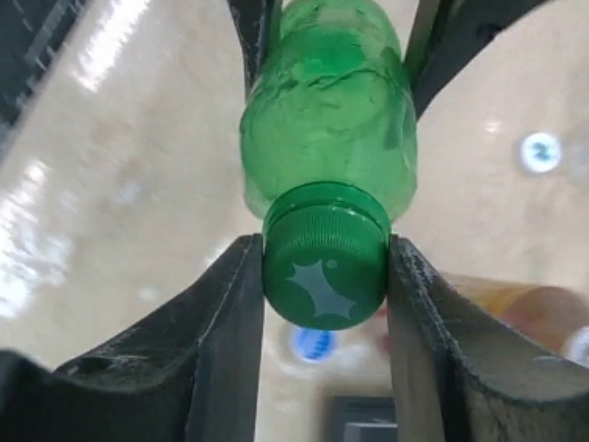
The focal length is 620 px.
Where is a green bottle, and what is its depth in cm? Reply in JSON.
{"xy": [328, 129], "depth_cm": 16.7}
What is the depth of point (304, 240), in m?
0.14
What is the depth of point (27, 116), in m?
0.35
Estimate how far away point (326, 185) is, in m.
0.15
